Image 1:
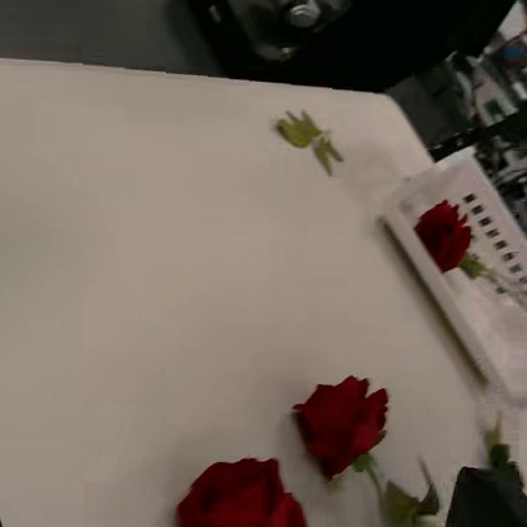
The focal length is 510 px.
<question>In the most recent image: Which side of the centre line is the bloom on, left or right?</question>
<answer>right</answer>
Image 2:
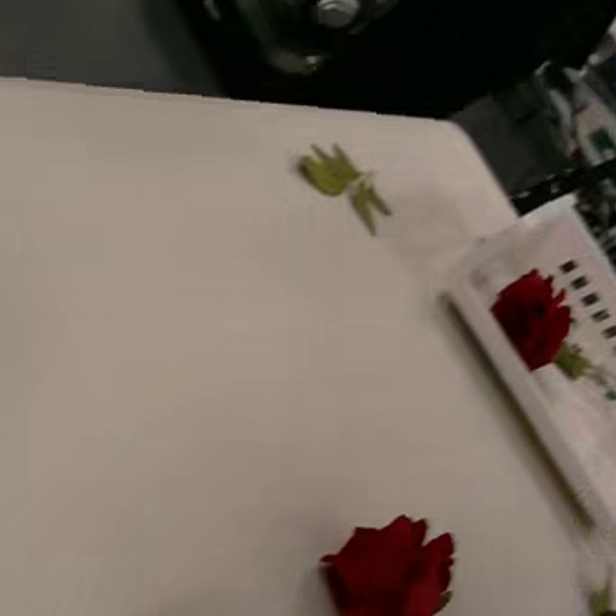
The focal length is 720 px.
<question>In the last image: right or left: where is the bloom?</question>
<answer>right</answer>
